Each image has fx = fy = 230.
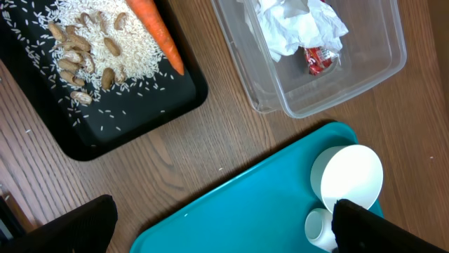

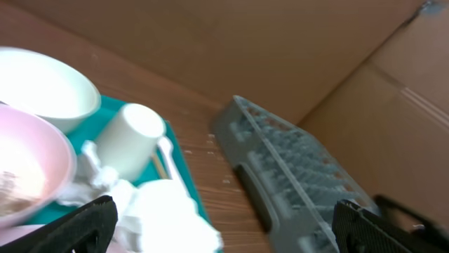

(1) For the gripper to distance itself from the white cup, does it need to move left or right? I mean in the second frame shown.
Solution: Right.
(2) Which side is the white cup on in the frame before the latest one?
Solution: Right.
